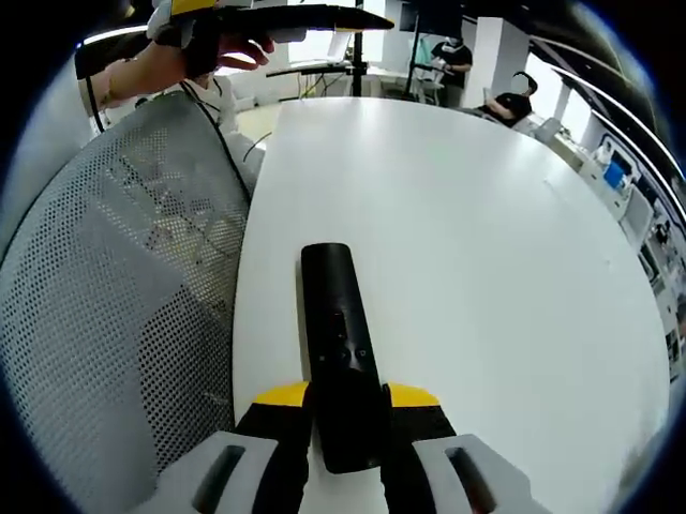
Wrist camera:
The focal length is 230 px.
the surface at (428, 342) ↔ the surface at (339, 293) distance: 0.068 meters
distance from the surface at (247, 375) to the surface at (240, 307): 0.050 meters
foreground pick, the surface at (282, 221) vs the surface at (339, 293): The surface at (339, 293)
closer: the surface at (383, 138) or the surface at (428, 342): The surface at (428, 342)
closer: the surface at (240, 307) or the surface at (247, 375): The surface at (247, 375)
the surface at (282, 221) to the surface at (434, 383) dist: 0.183 meters
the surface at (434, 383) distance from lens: 0.125 meters
